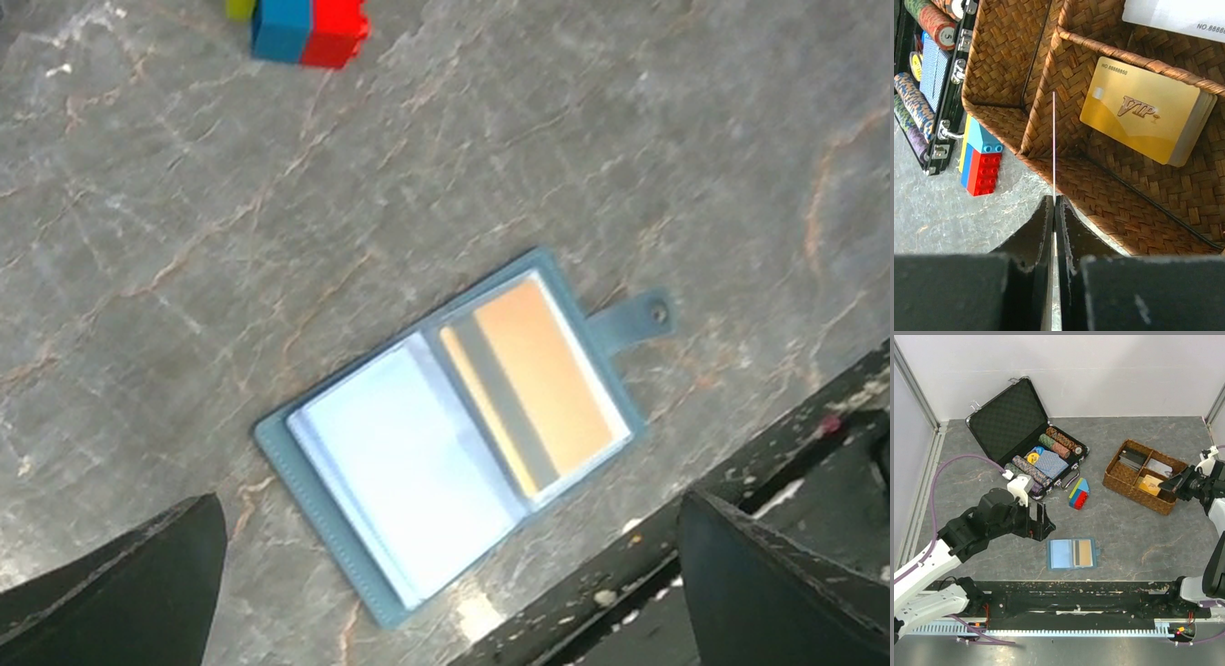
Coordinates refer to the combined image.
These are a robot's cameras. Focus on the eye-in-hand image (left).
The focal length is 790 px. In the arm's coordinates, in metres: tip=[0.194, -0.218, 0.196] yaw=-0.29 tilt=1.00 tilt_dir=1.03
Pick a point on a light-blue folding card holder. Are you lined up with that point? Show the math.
Light-blue folding card holder: pixel (459, 430)
Going straight down, the gripper lands at: (294, 492)
Error right in the picture: about 0.070 m
Error up in the picture: about 0.026 m
Picture right, in the arm's axes = (cos(yaw), sin(yaw)) = (cos(-0.29), sin(-0.29)) = (0.958, -0.286)
Picture up, in the arm's axes = (-sin(yaw), cos(yaw)) = (0.286, 0.958)
Move = error right * picture right + error up * picture up = 0.070 * (0.958, -0.286) + 0.026 * (0.286, 0.958) = (0.074, 0.005) m
Goal = tip + move = (0.194, -0.218) + (0.074, 0.005) = (0.268, -0.213) m
Distance to move = sqrt(0.074^2 + 0.005^2) = 0.074 m
Lined up (within 0.02 m)? 0.074 >= 0.02, so no
